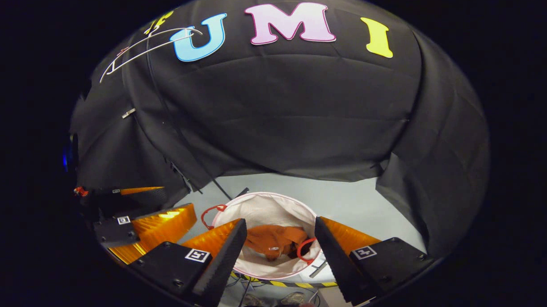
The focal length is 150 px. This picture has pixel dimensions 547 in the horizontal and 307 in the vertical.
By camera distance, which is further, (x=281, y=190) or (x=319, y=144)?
(x=281, y=190)

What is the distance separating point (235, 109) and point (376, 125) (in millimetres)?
751

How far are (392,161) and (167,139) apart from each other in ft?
5.283

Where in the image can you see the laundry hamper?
(263, 206)

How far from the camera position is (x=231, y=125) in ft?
2.307

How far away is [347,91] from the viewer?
51.0cm

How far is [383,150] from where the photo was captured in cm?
77.2

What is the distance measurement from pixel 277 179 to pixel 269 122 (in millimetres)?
632

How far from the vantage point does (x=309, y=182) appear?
1092 mm

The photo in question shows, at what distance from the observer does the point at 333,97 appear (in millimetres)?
545

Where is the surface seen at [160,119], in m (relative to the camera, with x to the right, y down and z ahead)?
(-0.737, -0.254, 0.688)

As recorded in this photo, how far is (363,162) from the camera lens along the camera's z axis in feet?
2.876

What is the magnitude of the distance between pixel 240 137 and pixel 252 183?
564mm

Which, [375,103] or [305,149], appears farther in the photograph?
[305,149]

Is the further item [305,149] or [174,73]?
[305,149]

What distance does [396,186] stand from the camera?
2.463 ft

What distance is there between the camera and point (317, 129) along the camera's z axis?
0.694 metres

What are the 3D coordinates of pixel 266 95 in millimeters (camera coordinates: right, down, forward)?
(-33, -280, 567)
